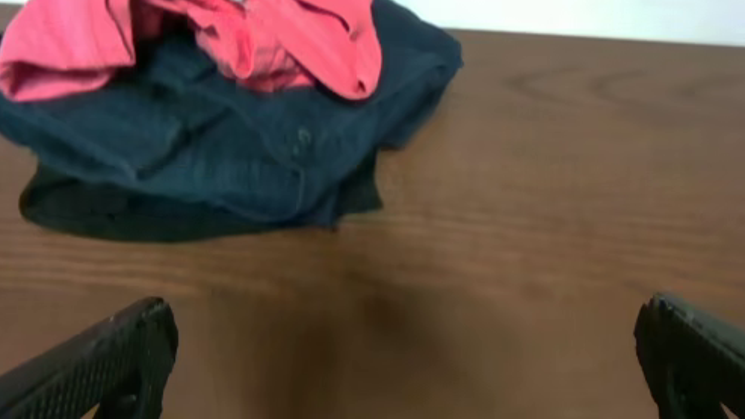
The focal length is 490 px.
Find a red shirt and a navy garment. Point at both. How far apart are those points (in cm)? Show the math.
Red shirt: pixel (286, 38), depth ≈ 29.5 cm
Navy garment: pixel (185, 138), depth ≈ 30.2 cm
Difference across the image ≈ 8.8 cm
Depth difference = 30.2 - 29.5 = 0.7 cm
Total distance = sqrt(difference across the image^2 + depth difference^2) = sqrt(8.8^2 + 0.7^2) = 8.8 cm
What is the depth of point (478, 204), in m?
0.409
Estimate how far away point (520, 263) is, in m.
0.373
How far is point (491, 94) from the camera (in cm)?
51.4
